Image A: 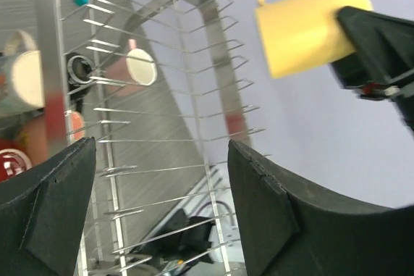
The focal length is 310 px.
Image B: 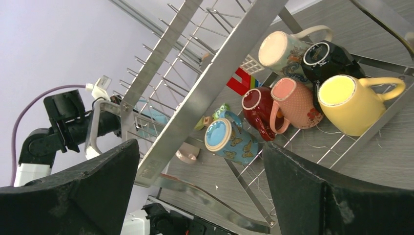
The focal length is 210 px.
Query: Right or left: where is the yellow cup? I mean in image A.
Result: Right
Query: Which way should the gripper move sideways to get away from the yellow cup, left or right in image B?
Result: Left
